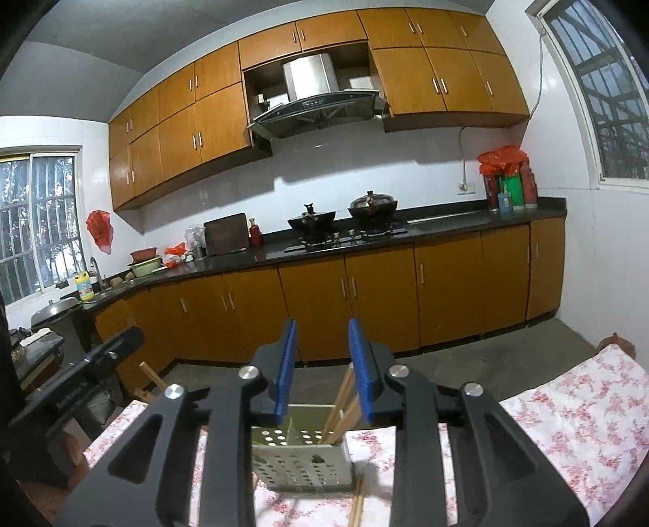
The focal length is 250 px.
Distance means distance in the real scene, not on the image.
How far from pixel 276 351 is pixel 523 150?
226.2cm

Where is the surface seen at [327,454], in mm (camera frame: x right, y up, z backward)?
(5, -203, -210)

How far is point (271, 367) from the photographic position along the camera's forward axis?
88 mm

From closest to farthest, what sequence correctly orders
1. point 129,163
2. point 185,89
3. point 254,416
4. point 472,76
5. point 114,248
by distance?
point 254,416 < point 472,76 < point 185,89 < point 129,163 < point 114,248

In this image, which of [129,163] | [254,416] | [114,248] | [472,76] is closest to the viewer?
[254,416]

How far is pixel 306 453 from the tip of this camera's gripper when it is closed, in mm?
184

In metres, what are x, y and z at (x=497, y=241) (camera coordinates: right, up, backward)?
(1.009, 0.131, -1.186)

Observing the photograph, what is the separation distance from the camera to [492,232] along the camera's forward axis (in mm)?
1179

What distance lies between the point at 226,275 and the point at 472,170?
196.1 cm

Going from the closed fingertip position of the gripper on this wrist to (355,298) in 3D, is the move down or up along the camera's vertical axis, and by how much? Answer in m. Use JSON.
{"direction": "down", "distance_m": 0.156}

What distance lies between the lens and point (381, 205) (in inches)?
55.82

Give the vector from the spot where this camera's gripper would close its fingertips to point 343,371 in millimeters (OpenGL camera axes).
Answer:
(128, -638, -1337)

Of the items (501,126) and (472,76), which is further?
(501,126)

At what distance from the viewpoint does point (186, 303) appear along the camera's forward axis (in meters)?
1.58

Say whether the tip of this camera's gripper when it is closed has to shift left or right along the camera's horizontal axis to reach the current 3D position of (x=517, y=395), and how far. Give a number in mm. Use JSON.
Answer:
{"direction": "right", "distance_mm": 358}

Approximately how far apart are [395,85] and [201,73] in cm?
145.9

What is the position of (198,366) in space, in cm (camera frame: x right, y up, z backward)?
(-102.0, -83.9, -174.9)

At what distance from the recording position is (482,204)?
1639 mm

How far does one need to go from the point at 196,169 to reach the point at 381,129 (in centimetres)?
142.5

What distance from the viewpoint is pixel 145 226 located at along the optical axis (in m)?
2.16

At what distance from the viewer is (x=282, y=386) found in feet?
0.26

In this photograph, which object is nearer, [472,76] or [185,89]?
[472,76]

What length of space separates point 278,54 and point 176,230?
1.79m

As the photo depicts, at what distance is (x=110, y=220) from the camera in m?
1.74

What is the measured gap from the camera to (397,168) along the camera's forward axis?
170.9 centimetres

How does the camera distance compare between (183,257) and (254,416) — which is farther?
(183,257)

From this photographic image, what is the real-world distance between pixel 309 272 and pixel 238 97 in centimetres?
130.1
